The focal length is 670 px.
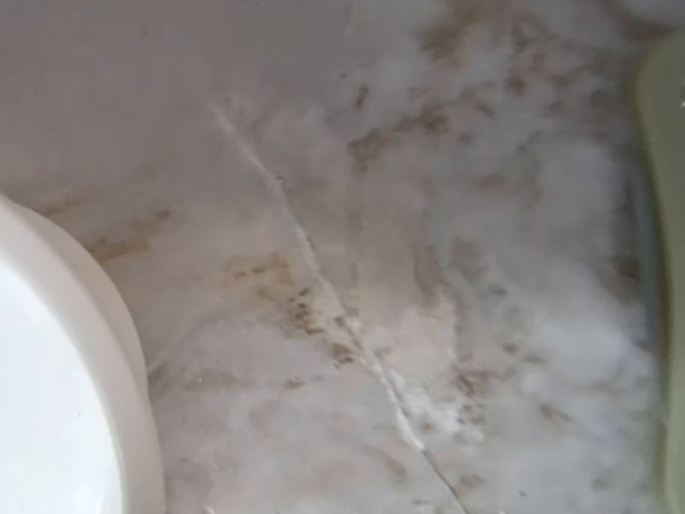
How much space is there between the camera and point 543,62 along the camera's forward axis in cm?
15.7

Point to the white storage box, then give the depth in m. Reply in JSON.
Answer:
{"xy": [134, 441], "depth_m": 0.085}

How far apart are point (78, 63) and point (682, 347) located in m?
0.14

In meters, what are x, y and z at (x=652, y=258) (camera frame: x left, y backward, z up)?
(-0.062, -0.161, -0.002)

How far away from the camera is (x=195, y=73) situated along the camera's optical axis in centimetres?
14.5

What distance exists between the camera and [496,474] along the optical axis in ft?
0.55

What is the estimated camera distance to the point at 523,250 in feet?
0.53

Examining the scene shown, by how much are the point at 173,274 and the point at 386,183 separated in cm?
5.0

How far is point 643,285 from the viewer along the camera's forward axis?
6.47 inches

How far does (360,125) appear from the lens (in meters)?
0.15

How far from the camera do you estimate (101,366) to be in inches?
3.26

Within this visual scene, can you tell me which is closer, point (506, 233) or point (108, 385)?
point (108, 385)

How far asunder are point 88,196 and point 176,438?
0.185ft

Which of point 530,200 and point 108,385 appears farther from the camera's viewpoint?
point 530,200

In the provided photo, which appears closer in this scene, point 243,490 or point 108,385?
point 108,385

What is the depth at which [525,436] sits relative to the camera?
166mm

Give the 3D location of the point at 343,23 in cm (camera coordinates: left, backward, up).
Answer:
(0.2, -14.9, 4.3)

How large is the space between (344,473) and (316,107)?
0.256ft
